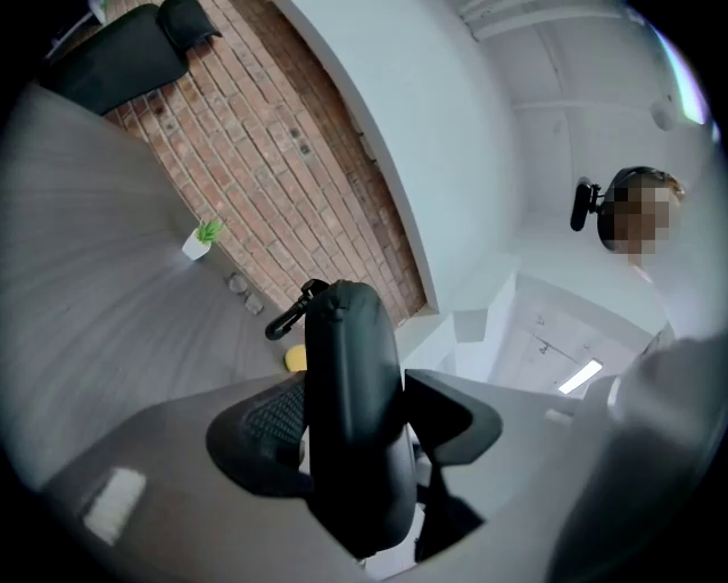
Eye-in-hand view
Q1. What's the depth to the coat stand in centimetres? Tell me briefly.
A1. I can't see the coat stand here.

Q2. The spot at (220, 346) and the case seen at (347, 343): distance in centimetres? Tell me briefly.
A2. ~28.5 cm

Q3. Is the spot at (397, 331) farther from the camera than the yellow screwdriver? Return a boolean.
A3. I can't tell, because I don't see any yellow screwdriver.

